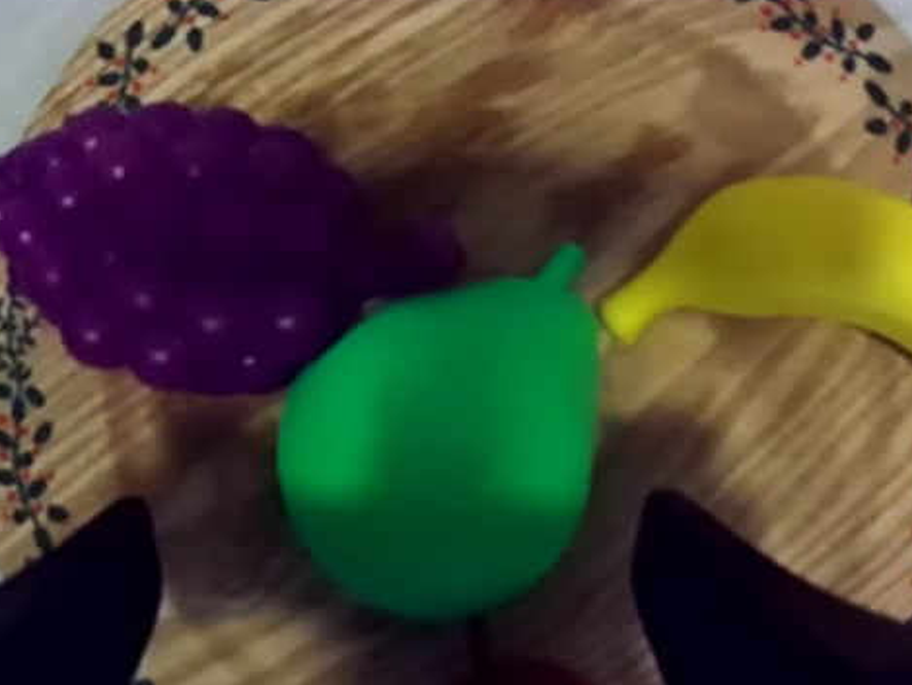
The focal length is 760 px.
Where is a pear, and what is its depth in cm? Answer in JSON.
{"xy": [438, 419], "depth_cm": 13.4}
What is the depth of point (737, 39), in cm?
18.1
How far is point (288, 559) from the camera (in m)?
0.187
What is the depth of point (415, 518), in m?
0.135
